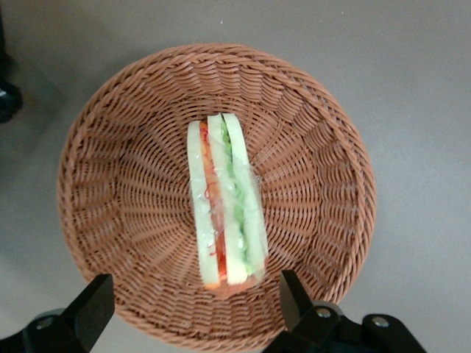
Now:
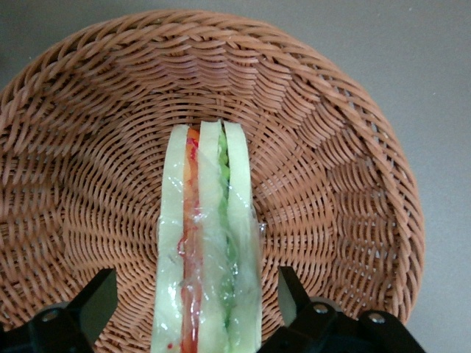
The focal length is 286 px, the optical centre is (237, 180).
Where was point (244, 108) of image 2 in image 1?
[236, 103]
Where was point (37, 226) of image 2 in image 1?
[104, 211]
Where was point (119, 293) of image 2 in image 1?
[167, 253]
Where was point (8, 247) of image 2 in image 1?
[88, 226]
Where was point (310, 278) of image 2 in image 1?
[305, 219]
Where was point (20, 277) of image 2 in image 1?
[98, 247]
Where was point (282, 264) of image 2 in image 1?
[282, 211]
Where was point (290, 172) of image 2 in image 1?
[276, 142]
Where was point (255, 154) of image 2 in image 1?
[248, 134]
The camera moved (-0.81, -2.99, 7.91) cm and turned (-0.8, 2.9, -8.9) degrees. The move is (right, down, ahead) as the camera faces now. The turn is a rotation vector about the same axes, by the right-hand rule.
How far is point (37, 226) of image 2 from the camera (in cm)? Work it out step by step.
Match in image 1: (104, 211)
Lens distortion: small
Without the rotation = (104, 211) rotated by (0.8, -2.9, 8.9) degrees = (83, 185)
Disparity in x = 83 - 37 = 46 px
Pixels from centre = 83 - 237 = -154 px
Depth = (focal length * move right - pixels from centre * move ahead) / disparity = (286 * (-0.81) - (-154) * 7.91) / 46 = (-231.66 - (-1218.14)) / 46 = 986.48 / 46 = 21.4 cm
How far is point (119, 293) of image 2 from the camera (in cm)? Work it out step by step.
Match in image 1: (167, 253)
Lens distortion: small
Without the rotation = (167, 253) rotated by (0.8, -2.9, 8.9) degrees = (141, 237)
Disparity in y = 237 - 293 = -56 px
Pixels from centre = 237 - 180 = 57 px
Depth = (focal length * move down - pixels from centre * move ahead) / disparity = (286 * (-2.99) - 57 * 7.91) / (-56) = (-855.14 - 450.87) / (-56) = -1306.01 / (-56) = 23.3 cm
